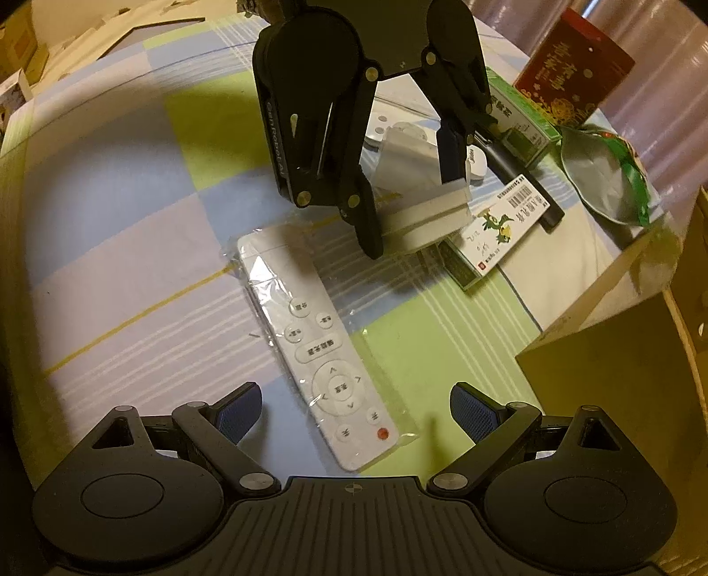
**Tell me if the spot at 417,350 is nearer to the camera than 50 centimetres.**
Yep

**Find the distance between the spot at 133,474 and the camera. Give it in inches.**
About 1.9 inches from the camera.

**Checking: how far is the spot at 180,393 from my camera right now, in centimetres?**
About 15.9 centimetres from the camera.

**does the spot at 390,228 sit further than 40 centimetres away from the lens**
Nope

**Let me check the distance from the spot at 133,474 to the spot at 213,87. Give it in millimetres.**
Looks like 320 millimetres.

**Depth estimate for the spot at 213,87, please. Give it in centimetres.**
24.3 centimetres.

